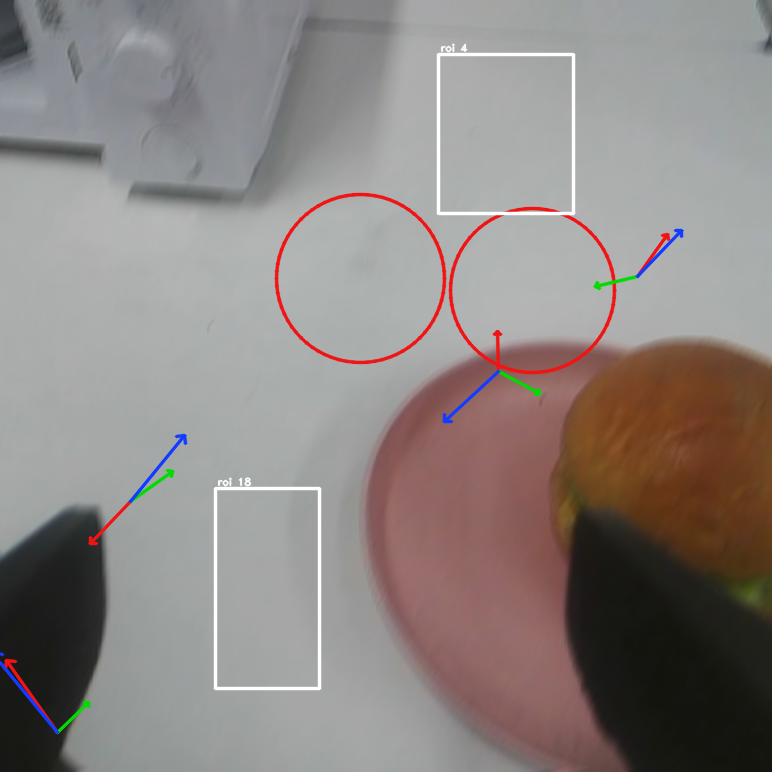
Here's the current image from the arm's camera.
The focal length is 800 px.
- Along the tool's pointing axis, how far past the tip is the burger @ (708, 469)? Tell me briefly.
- Roughly 15.7 centimeters.
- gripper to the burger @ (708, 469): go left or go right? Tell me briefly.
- Confirmed: right.
